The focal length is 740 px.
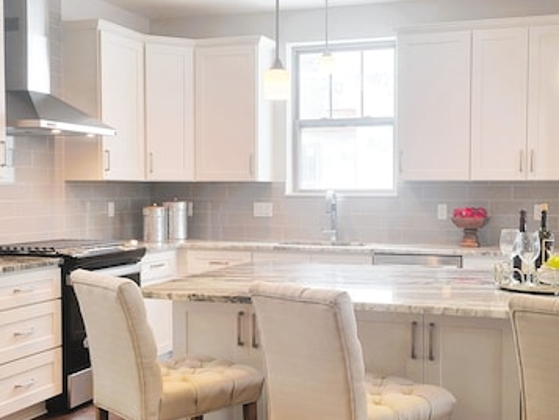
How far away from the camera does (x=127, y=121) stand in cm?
548

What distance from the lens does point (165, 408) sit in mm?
2502

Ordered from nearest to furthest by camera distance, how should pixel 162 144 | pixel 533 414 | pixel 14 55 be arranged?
1. pixel 533 414
2. pixel 14 55
3. pixel 162 144

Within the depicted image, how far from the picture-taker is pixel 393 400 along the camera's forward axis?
2.37 metres

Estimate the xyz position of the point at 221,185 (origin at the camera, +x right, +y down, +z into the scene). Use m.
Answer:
(-0.47, -0.20, 6.17)

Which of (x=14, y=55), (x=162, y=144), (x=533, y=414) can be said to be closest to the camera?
(x=533, y=414)

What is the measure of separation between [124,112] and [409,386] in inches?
141

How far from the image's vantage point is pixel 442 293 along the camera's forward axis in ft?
8.97

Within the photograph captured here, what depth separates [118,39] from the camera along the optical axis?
211 inches

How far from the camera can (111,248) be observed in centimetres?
468

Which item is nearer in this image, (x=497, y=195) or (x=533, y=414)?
(x=533, y=414)

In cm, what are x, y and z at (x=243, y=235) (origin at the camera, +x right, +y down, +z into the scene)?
(-29, 21, 611)

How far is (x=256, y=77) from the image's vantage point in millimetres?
5622

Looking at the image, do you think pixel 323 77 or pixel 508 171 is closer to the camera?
pixel 508 171

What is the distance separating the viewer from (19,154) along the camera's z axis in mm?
4912

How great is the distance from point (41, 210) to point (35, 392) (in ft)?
4.64

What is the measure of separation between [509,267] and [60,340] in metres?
2.70

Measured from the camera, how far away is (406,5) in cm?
554

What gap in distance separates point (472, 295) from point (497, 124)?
2565mm

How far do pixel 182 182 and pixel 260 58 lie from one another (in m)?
1.31

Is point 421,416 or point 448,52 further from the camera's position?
point 448,52

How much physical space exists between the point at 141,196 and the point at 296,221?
53.4 inches

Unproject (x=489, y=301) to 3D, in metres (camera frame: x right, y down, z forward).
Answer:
(0.73, 0.32, 2.54)
